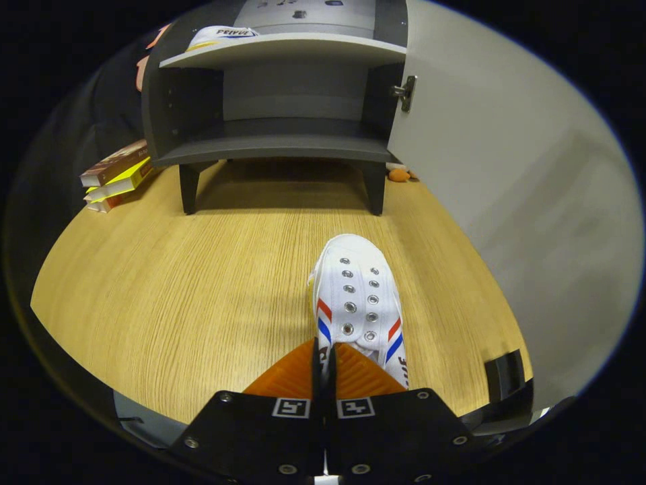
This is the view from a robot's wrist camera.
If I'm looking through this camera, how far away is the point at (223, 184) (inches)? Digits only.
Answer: 15.1
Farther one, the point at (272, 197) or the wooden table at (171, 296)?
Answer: point at (272, 197)
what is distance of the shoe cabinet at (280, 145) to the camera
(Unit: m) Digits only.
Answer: 0.254
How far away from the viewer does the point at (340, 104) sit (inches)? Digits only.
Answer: 16.5
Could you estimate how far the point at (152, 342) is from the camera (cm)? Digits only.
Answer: 16.1
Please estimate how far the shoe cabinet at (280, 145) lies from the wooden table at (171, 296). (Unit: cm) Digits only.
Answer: 25.1
